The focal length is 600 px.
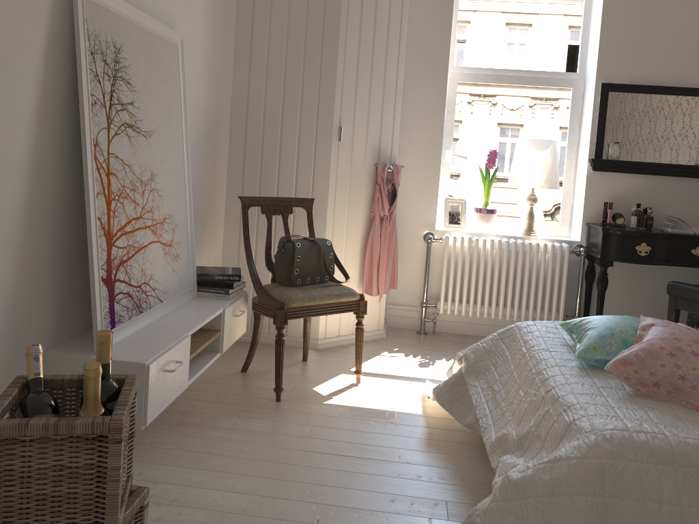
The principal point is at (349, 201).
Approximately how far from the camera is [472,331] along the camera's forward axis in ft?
13.3

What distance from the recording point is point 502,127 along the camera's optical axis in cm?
424

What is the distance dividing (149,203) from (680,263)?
3012 millimetres

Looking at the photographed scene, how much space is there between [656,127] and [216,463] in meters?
3.32

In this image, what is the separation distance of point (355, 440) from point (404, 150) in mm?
2145

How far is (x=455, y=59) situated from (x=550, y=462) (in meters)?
3.32

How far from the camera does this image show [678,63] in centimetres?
385

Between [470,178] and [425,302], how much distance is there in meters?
0.95

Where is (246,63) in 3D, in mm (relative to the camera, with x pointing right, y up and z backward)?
(-596, 799, -3496)

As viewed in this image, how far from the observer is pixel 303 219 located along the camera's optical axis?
351 cm

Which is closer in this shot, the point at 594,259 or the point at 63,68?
the point at 63,68

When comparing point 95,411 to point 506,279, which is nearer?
point 95,411

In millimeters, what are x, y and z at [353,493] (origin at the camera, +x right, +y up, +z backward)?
(12, -973, -2005)

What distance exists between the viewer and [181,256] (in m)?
2.58

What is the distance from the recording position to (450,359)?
3521 millimetres

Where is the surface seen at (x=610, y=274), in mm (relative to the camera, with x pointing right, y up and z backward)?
(1719, -482, -3965)

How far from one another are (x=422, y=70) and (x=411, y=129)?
15.7 inches

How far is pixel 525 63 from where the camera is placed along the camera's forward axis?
4.23m

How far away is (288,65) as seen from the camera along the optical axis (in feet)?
11.4

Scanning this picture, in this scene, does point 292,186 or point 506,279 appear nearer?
point 292,186

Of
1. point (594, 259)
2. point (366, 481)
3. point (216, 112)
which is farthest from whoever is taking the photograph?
point (594, 259)

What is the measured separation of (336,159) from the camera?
3.51 metres

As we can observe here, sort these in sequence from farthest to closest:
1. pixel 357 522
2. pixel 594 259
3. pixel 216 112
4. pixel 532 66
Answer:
pixel 532 66, pixel 594 259, pixel 216 112, pixel 357 522
